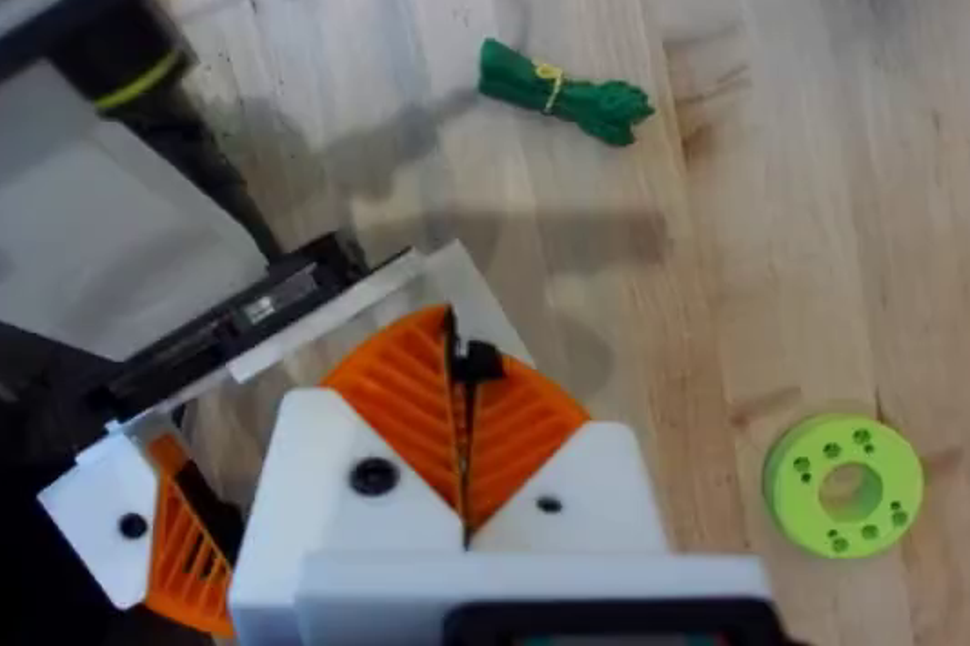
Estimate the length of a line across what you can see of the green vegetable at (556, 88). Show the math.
True size ≈ 9.6 cm
Edges: (479, 58), (640, 122)
Size in pixels = √((640 - 479)² + (122 - 58)²) = 173 px
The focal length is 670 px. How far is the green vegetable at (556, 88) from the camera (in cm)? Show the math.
Distance = focal length × true size / size in pixels = 670 × 9.6 / 173 = 37.2 cm
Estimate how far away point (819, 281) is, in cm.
40.0
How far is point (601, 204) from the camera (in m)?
0.398
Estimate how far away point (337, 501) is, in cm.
13.7
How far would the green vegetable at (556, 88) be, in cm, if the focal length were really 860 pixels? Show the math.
Distance = focal length × true size / size in pixels = 860 × 9.6 / 173 = 47.7 cm
